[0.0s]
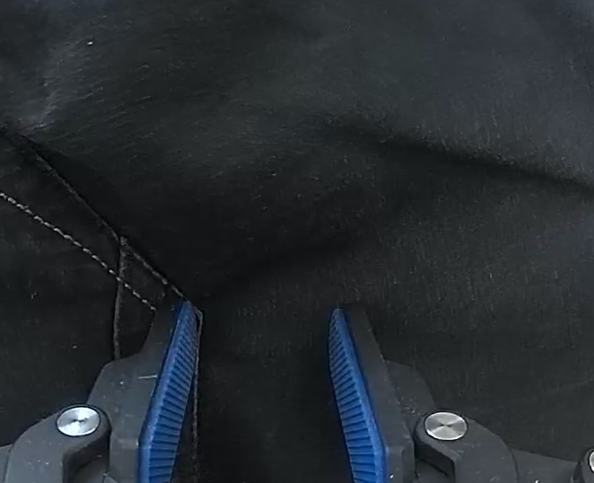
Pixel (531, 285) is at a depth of 14 cm.
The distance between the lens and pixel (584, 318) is 14 cm.
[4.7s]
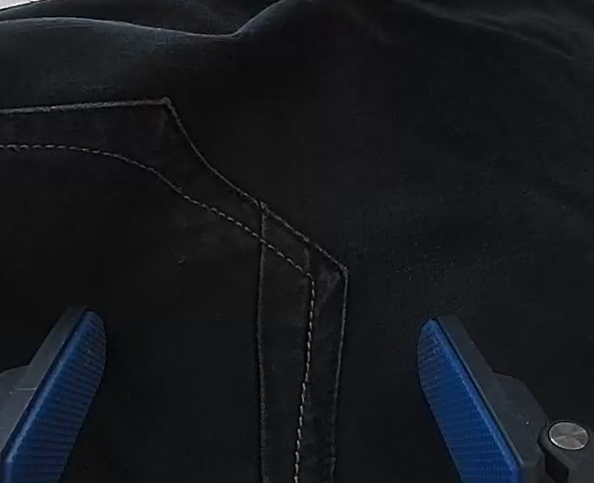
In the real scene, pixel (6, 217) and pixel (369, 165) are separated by 9 cm, point to point.
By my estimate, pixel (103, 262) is 12 cm from the camera.
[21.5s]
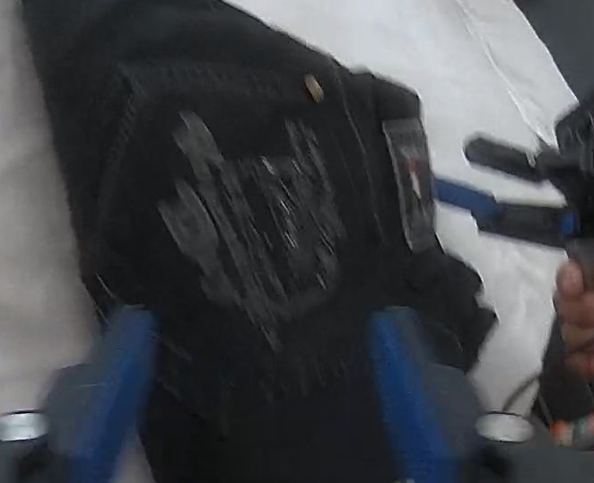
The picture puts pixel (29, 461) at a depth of 8 cm.
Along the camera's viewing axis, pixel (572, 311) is 30 cm out.
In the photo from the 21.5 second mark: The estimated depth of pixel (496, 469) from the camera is 8 cm.
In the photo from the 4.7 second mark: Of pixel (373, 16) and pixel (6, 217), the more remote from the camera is pixel (373, 16).
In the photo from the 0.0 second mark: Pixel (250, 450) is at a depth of 13 cm.
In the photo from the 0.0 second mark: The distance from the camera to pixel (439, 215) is 14 cm.
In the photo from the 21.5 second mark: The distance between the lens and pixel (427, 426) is 8 cm.
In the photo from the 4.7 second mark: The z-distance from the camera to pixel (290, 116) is 14 cm.
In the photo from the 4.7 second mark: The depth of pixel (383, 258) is 14 cm.
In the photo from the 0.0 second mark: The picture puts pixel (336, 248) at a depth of 13 cm.
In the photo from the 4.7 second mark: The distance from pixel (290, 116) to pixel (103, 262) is 6 cm.
